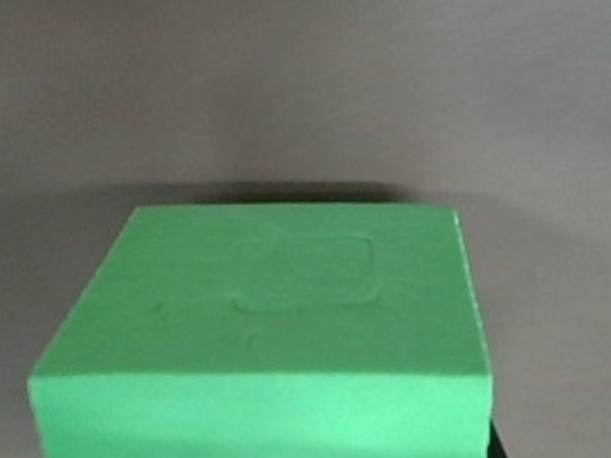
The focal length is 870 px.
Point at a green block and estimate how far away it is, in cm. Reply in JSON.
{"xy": [261, 396], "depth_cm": 11.1}
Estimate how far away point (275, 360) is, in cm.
11.4
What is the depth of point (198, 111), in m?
0.18
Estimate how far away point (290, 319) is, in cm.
12.4
